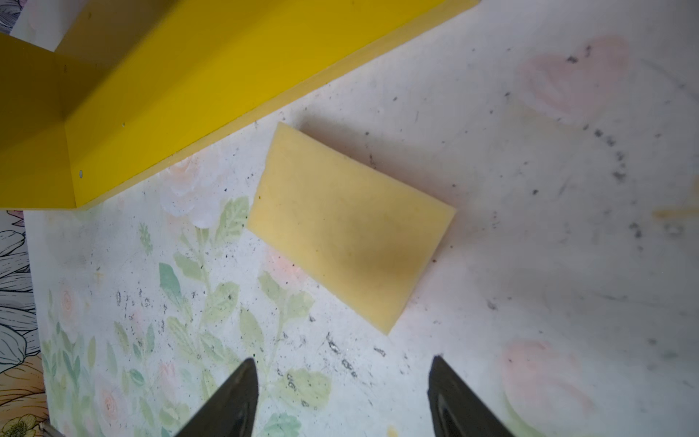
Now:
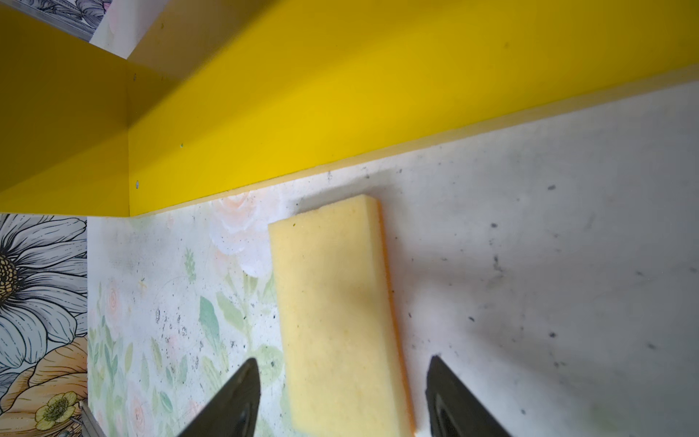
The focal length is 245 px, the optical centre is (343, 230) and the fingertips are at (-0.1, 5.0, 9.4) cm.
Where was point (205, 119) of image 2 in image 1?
[143, 96]
